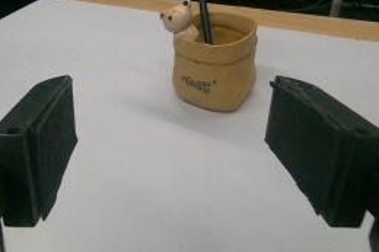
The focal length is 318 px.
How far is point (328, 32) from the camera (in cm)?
44.4
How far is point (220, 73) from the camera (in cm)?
28.5
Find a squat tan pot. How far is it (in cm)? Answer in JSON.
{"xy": [215, 64], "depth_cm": 28.1}
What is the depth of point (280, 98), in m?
0.10
